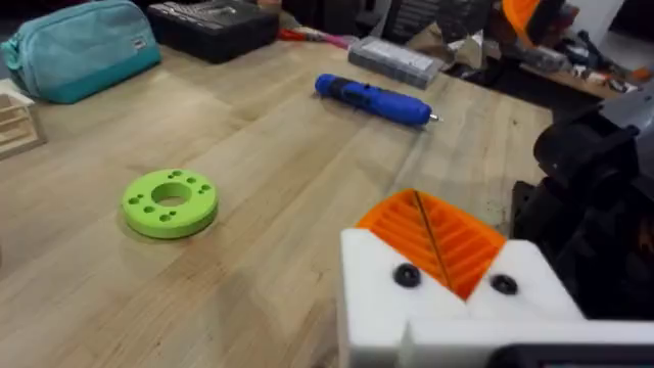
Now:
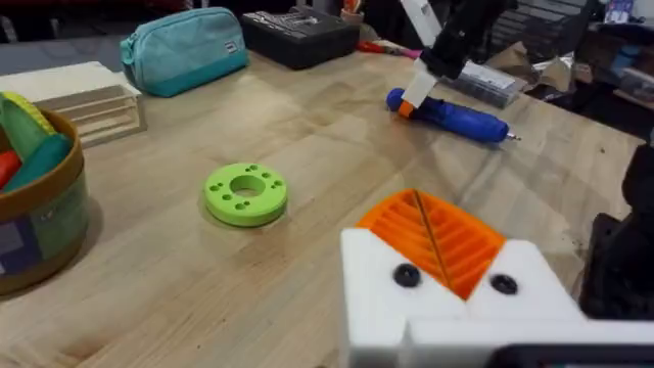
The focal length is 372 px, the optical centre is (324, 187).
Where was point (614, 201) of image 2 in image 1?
[528, 169]
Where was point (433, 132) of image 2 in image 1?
[361, 118]
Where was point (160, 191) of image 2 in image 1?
[71, 211]
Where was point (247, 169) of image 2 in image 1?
[170, 175]
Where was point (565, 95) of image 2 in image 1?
[478, 72]
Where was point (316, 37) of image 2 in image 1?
[233, 27]
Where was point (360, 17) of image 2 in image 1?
[278, 4]
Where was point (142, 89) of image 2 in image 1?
[36, 96]
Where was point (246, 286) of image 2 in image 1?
[181, 303]
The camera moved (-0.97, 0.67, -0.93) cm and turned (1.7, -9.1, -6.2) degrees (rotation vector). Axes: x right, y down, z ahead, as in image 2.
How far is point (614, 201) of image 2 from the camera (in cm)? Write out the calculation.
Match in image 1: (528, 169)
Lens distortion: small
With the camera's turn undone = (528, 169) rotated by (-1.7, 9.1, 6.2) degrees = (613, 207)
Shift in y = 207 - 201 = 6 px, too small to triangulate
Depth by eye ≈ 55.1 cm
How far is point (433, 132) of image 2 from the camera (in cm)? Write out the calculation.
Match in image 1: (361, 118)
Lens distortion: small
With the camera's turn undone = (361, 118) rotated by (-1.7, 9.1, 6.2) degrees = (429, 135)
Shift in x = 429 - 433 = -4 px, too small to triangulate
Depth by eye ≈ 62.6 cm
